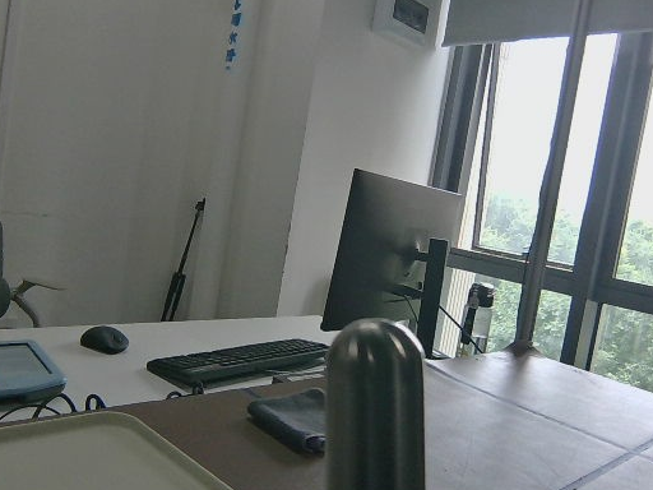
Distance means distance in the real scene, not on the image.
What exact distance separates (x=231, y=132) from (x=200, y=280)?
0.690 m

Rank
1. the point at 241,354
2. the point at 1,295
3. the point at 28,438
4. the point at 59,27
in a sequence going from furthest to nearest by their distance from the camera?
the point at 59,27 > the point at 1,295 > the point at 241,354 > the point at 28,438

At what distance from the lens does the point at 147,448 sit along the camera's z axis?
62.2 centimetres

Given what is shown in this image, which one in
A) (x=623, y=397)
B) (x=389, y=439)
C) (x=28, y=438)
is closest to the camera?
(x=389, y=439)

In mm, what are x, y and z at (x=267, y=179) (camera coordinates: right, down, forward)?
(-262, -290, 2619)

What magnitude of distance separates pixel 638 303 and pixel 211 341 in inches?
79.07

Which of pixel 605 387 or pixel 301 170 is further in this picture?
pixel 301 170

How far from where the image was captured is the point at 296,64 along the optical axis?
253.1 cm

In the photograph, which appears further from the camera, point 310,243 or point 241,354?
point 310,243

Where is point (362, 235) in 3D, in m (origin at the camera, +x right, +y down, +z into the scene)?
(0.071, -0.019, 1.162)

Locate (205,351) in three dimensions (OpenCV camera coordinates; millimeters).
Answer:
(-272, 240, 1343)

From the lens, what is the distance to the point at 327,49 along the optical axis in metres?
2.510

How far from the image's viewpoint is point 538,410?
3.155ft

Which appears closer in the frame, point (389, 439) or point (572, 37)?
point (389, 439)

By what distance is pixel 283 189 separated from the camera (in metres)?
2.555

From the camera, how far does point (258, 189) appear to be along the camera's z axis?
104.36 inches

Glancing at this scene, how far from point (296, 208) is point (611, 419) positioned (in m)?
1.734

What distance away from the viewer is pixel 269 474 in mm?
611

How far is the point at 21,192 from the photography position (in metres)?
2.447

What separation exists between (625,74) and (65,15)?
94.79 inches

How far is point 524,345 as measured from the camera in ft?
4.482

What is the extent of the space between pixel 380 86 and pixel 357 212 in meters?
1.810

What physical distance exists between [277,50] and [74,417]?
7.259 feet
